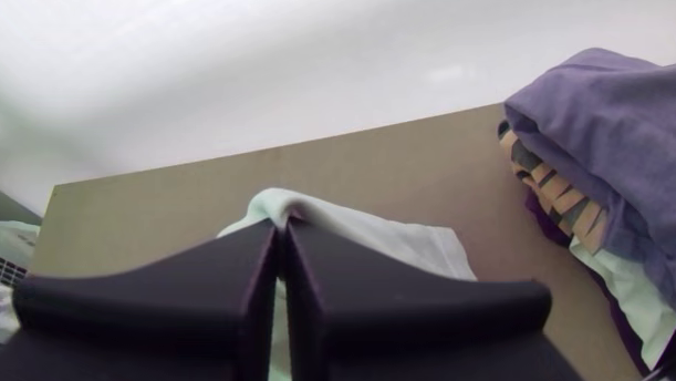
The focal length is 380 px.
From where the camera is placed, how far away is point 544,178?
0.289 meters

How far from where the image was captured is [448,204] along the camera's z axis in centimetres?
38.9

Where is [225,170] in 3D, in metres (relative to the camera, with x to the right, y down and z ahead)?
(-0.160, -0.027, 0.526)

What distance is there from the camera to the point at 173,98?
0.505 meters

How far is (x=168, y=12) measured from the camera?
37.3 cm

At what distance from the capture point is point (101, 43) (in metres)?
0.403

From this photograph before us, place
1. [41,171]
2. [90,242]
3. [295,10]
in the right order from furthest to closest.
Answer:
[41,171] > [90,242] > [295,10]

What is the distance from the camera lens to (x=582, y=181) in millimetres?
261

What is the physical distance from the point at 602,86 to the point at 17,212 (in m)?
1.568

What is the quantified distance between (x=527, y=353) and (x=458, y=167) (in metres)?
0.373

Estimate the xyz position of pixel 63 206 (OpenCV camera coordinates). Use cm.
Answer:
(-57.4, 5.8, 65.6)

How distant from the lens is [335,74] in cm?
47.4

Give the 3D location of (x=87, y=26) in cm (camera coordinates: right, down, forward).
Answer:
(-31.7, -20.1, 37.3)

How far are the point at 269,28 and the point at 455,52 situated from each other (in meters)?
0.231

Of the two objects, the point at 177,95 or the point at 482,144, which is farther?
the point at 177,95

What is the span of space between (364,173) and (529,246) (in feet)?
0.673

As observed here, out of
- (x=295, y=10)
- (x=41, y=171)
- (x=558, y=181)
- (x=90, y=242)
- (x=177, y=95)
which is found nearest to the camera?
(x=558, y=181)

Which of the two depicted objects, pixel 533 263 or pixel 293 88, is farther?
pixel 293 88

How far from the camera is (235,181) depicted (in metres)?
0.509

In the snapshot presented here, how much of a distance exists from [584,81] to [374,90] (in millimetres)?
294

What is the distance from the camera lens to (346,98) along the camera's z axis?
50.9 centimetres

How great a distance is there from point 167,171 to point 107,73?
188mm

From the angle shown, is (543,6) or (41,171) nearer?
(543,6)
